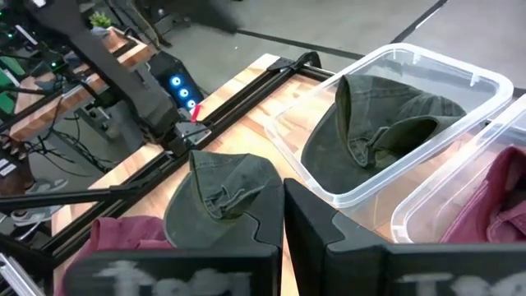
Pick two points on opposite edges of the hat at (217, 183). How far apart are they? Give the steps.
Actual span ≈ 20.4 cm
Edge pixels: (165, 230), (250, 154)
Span in pixels = √((250 − 165)² + (230 − 154)²) = 114 px
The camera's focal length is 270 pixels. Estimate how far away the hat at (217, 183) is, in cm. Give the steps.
Depth = focal length × actual span ÷ span in pixels = 270 × 20.4 ÷ 114 = 48.3 cm
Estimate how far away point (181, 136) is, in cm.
61.6
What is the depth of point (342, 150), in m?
0.419
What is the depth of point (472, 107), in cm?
33.2
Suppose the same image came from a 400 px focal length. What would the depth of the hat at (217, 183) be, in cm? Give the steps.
Depth = focal length × actual span ÷ span in pixels = 400 × 20.4 ÷ 114 = 71.6 cm
